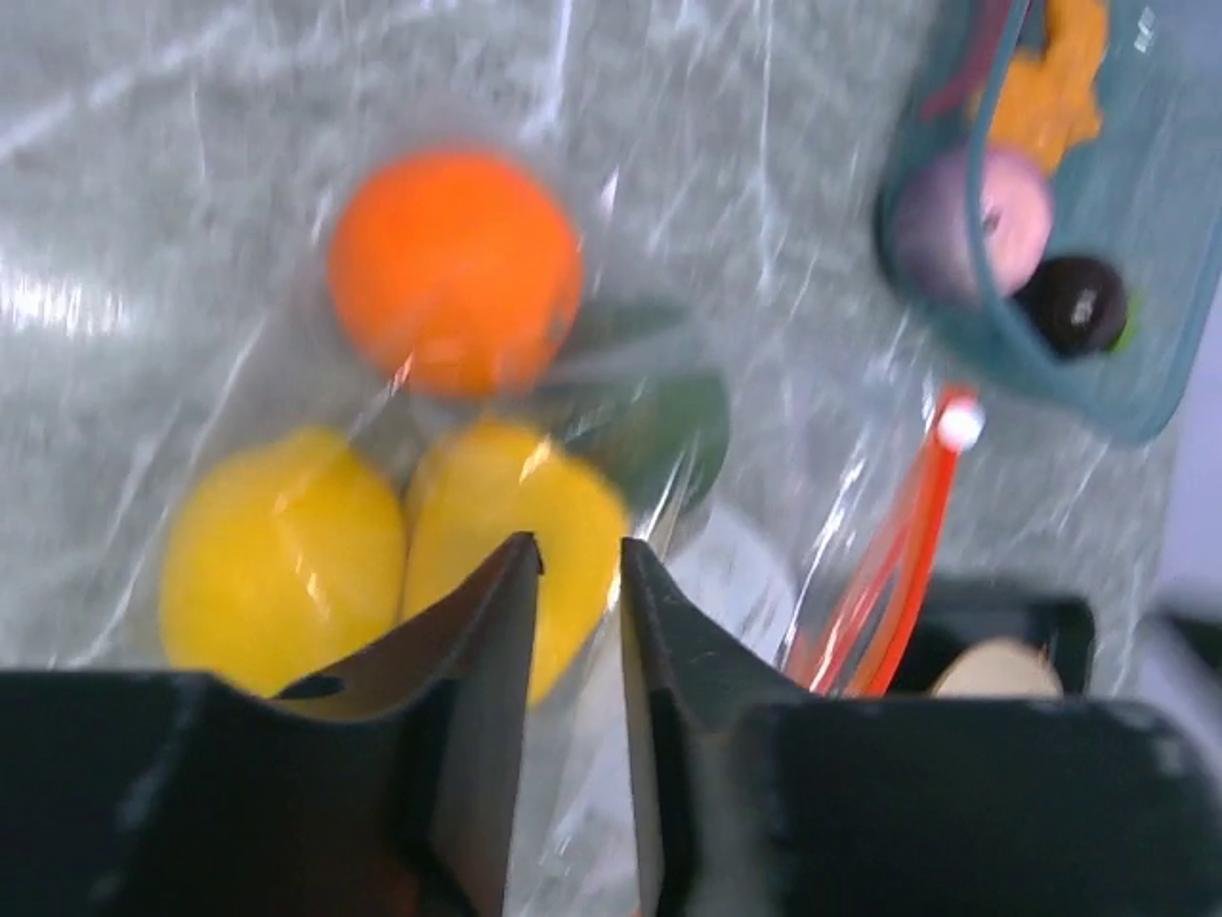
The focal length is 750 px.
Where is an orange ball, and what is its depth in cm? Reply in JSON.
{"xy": [455, 256], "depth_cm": 20.2}
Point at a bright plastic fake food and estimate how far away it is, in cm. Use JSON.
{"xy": [281, 574], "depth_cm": 18.6}
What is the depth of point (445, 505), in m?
0.215
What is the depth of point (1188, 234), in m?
0.609
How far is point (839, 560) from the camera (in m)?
0.404
